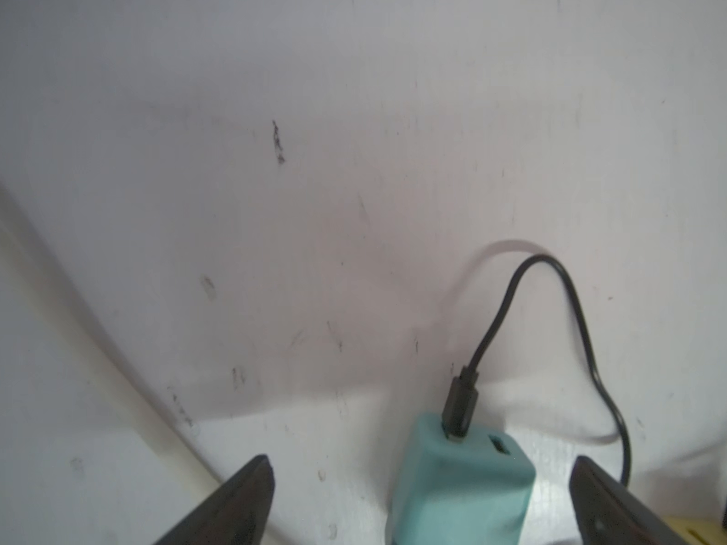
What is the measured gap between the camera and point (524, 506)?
93 millimetres

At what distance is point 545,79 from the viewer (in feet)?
0.372

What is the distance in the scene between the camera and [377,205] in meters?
0.118

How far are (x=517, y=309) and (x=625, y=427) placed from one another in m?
0.069

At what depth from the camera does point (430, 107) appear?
11.6 cm

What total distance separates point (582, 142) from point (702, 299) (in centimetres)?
8.1

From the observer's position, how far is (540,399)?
11.8cm

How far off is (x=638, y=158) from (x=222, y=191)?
161mm

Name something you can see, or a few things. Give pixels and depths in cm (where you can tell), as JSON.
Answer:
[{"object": "black cable", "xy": [512, 292]}, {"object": "teal charger", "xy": [459, 489], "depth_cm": 9.4}]

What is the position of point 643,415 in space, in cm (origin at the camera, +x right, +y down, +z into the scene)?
(12.0, 5.7, 11.7)

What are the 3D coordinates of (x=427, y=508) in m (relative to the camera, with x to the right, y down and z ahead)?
(0.021, 0.071, 0.095)

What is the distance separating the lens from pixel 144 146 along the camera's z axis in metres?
0.120

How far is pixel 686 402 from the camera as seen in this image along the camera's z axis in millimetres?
115

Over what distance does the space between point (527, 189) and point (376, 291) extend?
0.070 m

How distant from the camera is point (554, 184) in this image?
0.377ft
